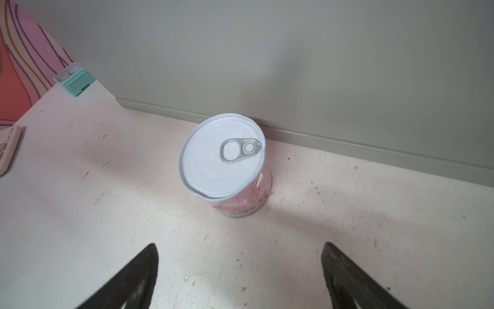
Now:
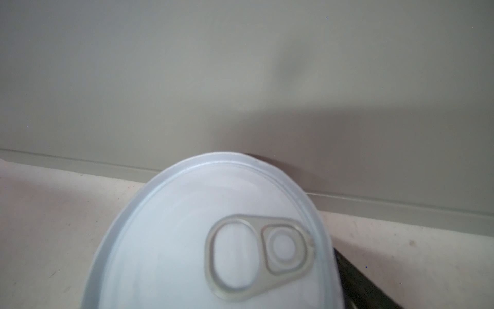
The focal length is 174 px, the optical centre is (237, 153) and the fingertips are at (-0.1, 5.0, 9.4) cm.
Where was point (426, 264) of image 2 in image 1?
[358, 178]
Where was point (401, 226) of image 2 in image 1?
[353, 159]
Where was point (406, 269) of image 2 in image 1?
[345, 179]
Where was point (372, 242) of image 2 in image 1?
[331, 165]
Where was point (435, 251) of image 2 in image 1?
[366, 173]
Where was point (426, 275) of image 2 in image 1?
[355, 182]
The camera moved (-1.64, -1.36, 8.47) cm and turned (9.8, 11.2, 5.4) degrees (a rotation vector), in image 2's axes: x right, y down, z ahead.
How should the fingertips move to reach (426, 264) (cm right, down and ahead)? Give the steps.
Same point in image 1: (358, 178)
Lens distortion: small
With the camera's turn undone = (358, 178) rotated by (-9.8, -11.2, -5.4) degrees = (319, 196)
Shift in x = 319 − 426 = -107 px
Pixels from centre = 319 − 237 = 82 px
Depth = (focal length × move right − pixels from centre × move ahead) ÷ shift = (174 × (-1.64) − 82 × 8.47) ÷ (-107) = (-285.36 − 694.54) ÷ (-107) = -979.9 ÷ (-107) = 9.2 cm
Right of the camera ≈ 10.1 cm
Down from the camera ≈ 5.5 cm
Offset = (right, down, depth) − fingertips = (10.1, 5.5, 9.2) − (-0.1, 5.0, 9.4) = (10.2, 0.5, -0.2) cm
Between the fingers? no
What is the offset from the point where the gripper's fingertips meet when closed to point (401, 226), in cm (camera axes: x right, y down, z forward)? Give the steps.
Same point in image 1: (353, 159)
Lens distortion: small
With the camera's turn undone = (353, 159) rotated by (-9.8, -11.2, -5.4) degrees = (312, 179)
Shift in x = 312 − 401 = -89 px
Pixels from centre = 312 − 237 = 75 px
Depth = (focal length × move right − pixels from centre × move ahead) ÷ shift = (174 × (-1.64) − 75 × 8.47) ÷ (-89) = (-285.36 − 635.25) ÷ (-89) = -920.61 ÷ (-89) = 10.3 cm
Right of the camera ≈ 9.8 cm
Down from the camera ≈ 4.0 cm
Offset = (right, down, depth) − fingertips = (9.8, 4.0, 10.3) − (-0.1, 5.0, 9.4) = (9.9, -1.0, 0.9) cm
Between the fingers? no
